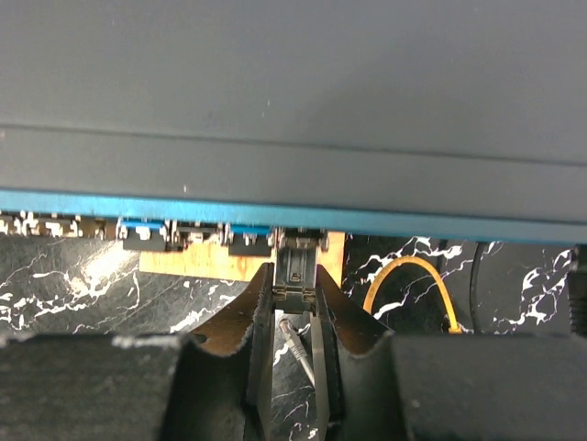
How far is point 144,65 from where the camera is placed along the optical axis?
91 mm

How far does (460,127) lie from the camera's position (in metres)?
0.095

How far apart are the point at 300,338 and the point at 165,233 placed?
324 mm

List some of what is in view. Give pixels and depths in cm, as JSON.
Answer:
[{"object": "plug", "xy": [296, 265], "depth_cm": 11.7}, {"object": "switch", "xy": [275, 92], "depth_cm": 9.3}]

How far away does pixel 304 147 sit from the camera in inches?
3.61

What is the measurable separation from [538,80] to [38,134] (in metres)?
0.132

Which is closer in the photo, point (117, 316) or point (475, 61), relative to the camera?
point (475, 61)

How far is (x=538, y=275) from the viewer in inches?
15.50

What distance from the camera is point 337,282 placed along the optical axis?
15.32 inches

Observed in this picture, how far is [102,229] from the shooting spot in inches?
4.24

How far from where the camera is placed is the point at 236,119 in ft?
0.300

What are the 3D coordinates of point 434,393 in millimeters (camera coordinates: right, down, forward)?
(12, 15, 31)

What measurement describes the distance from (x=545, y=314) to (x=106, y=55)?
462 mm

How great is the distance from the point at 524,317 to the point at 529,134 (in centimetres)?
37.2

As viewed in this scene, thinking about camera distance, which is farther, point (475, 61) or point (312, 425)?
point (312, 425)

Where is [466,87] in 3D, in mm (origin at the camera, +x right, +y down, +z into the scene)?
(45, -37, 96)

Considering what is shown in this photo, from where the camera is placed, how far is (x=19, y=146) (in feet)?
0.288
